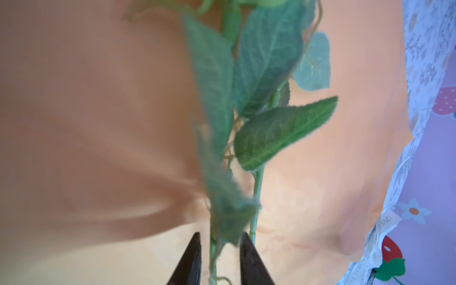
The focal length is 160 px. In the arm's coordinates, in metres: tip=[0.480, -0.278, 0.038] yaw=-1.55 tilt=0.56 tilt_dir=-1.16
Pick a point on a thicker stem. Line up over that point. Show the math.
Thicker stem: pixel (258, 174)
Spot straight below the gripper: (205, 221)
Offset right in the picture: about 0.045 m
Offset up in the picture: about 0.023 m
Picture right, in the arm's axes = (cos(yaw), sin(yaw)) = (cos(-1.55), sin(-1.55)) = (0.021, -1.000)
Picture up, in the arm's axes = (-sin(yaw), cos(yaw)) = (1.000, 0.021)
Move = offset right * picture right + offset up * picture up = 0.045 * (0.021, -1.000) + 0.023 * (1.000, 0.021) = (0.024, -0.045) m
Target = tip + move = (0.480, -0.278) + (0.024, -0.045) = (0.504, -0.323) m
Length of the move = sqrt(0.024^2 + (-0.045)^2) = 0.051 m
Already lined up (within 0.02 m)? 0.051 >= 0.02, so no
